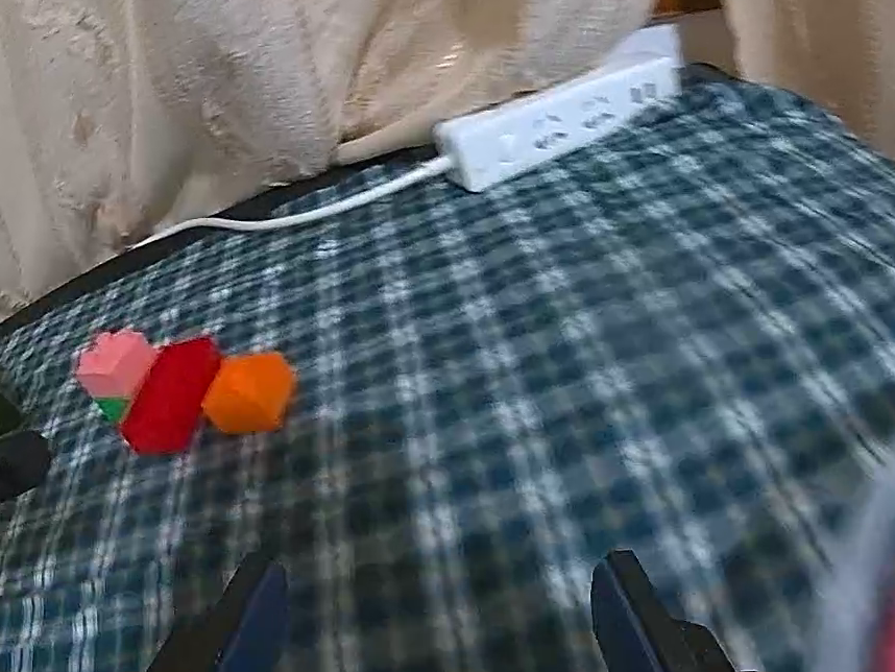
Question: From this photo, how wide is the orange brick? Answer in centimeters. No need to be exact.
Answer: 4 centimeters

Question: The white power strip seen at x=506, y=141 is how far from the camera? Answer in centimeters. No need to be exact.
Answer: 39 centimeters

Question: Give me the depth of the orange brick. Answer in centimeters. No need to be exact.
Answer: 27 centimeters

